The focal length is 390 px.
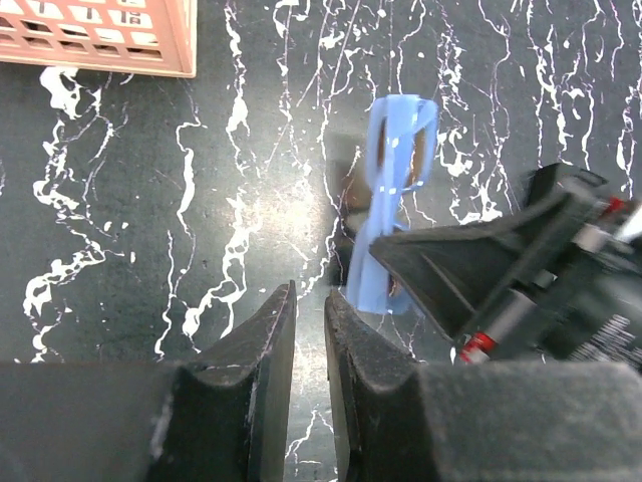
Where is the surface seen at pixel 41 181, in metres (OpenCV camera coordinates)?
(-0.193, -0.044, 0.276)

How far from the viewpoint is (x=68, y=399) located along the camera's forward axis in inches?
1.24

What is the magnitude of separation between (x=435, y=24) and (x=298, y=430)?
0.363m

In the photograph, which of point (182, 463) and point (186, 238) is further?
point (186, 238)

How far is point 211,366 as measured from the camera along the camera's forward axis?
0.073 meters

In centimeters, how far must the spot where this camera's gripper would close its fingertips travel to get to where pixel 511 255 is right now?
10.6

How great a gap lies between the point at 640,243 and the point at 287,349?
0.145 meters

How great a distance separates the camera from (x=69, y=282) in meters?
0.277

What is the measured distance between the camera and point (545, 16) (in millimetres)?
371

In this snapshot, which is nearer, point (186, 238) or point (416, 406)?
point (416, 406)

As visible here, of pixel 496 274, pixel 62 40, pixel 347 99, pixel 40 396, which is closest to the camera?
pixel 40 396

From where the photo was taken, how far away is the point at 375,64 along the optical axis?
332 mm

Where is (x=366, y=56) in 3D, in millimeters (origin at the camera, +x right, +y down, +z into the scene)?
(45, -158, 331)

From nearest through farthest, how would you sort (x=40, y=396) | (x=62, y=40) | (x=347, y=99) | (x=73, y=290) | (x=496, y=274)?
(x=40, y=396) → (x=496, y=274) → (x=62, y=40) → (x=73, y=290) → (x=347, y=99)

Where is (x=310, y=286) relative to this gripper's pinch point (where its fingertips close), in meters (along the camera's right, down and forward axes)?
(-0.001, 0.015, 0.164)

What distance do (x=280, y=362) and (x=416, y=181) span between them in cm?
20.6

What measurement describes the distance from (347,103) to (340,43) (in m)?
0.051

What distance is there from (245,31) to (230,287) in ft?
0.663

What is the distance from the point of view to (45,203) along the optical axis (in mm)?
276

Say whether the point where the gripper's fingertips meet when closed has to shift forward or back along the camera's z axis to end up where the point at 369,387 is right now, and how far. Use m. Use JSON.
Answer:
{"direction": "back", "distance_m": 0.108}

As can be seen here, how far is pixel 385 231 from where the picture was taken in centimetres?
24.6

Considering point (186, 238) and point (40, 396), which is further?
point (186, 238)

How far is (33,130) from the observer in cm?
27.6

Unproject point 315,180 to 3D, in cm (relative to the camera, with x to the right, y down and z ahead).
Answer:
(0.1, -5.1, 31.8)

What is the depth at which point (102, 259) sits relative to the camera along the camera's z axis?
28.2 cm

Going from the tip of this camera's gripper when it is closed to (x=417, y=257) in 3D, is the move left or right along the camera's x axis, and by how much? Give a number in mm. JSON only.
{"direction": "right", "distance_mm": 63}

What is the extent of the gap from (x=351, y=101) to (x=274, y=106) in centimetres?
6.5
